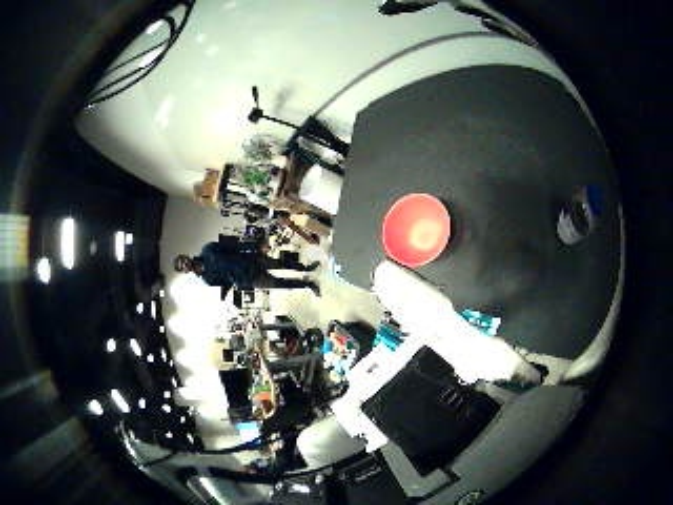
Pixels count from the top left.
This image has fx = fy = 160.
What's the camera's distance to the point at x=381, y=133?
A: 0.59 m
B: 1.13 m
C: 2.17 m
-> A
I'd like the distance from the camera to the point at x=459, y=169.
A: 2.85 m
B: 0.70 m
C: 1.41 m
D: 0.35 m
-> D
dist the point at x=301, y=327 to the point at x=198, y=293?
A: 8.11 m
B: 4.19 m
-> B
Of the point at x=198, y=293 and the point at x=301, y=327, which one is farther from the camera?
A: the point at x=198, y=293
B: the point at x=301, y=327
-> A
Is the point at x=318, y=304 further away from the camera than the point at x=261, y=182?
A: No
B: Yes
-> B
